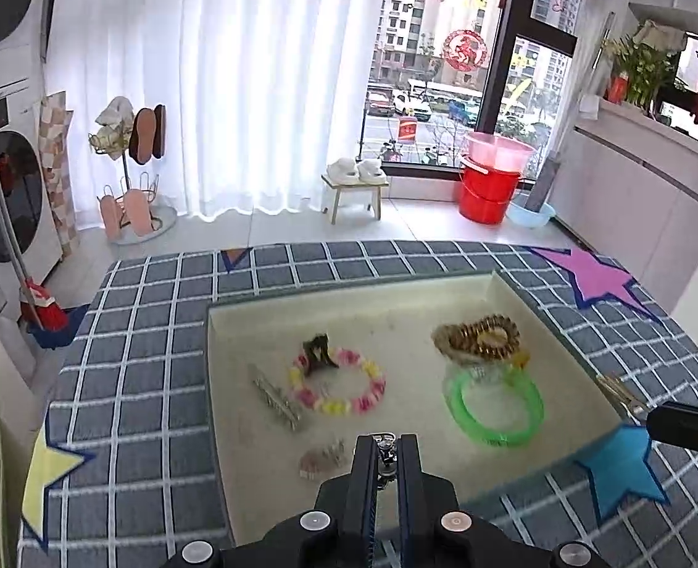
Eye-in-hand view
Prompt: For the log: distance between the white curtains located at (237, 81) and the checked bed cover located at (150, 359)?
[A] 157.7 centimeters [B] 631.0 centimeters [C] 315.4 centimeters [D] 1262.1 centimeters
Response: A

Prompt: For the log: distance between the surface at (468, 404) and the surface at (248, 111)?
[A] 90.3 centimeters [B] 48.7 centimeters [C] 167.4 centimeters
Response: C

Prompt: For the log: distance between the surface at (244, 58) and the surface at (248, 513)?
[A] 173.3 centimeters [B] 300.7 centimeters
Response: A

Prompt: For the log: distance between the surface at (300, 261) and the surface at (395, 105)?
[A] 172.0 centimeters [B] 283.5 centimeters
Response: A

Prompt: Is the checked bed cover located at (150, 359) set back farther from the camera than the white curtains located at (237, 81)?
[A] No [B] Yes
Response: A

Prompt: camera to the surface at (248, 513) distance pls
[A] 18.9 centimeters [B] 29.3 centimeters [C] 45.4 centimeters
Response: A

